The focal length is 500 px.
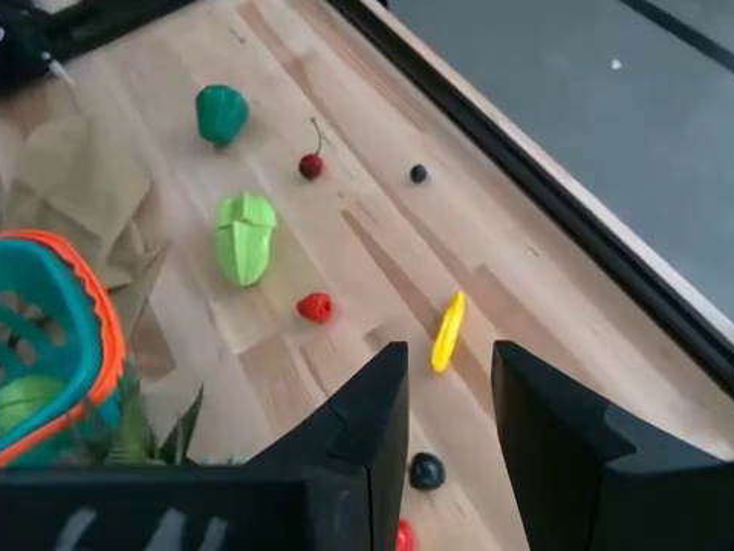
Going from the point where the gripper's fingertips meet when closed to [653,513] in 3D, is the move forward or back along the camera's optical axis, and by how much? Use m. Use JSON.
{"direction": "back", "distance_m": 0.063}

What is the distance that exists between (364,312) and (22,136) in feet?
1.479

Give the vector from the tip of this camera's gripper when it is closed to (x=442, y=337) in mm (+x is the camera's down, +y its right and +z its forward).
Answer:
(27, 36, 253)

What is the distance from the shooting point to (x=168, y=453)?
0.287m

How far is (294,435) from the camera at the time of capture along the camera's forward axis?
0.066 m

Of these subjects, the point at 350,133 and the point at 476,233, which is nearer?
the point at 476,233

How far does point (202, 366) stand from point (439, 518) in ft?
0.695

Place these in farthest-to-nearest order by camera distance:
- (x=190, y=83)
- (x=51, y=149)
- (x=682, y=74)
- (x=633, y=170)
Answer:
1. (x=682, y=74)
2. (x=633, y=170)
3. (x=190, y=83)
4. (x=51, y=149)

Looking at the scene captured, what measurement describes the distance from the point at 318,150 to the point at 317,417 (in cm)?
43.7

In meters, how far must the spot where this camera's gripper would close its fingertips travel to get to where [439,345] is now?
0.255

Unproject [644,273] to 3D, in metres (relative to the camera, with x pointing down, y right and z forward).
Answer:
(-0.002, 0.210, 0.358)

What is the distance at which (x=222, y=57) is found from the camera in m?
0.578

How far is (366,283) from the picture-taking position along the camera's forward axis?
0.407 metres

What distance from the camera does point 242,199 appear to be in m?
0.412

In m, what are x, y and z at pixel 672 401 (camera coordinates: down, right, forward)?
(0.086, 0.209, 0.321)

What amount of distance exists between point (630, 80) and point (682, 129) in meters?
0.259

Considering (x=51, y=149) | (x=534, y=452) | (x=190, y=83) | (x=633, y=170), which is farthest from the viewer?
(x=633, y=170)

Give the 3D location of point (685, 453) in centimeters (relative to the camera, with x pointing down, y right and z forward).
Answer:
(2.2, 3.9, 5.7)

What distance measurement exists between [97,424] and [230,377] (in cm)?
10.4

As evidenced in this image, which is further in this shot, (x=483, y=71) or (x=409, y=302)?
(x=483, y=71)

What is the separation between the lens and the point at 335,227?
1.440ft

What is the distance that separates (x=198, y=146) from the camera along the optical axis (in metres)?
0.516

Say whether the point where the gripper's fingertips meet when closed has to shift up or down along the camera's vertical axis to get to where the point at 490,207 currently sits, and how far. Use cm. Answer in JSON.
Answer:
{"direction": "up", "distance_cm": 7.7}

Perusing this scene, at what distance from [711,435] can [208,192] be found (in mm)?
456

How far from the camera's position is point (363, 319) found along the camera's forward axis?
1.289 feet

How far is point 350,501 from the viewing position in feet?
0.165

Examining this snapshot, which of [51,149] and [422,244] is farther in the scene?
[51,149]
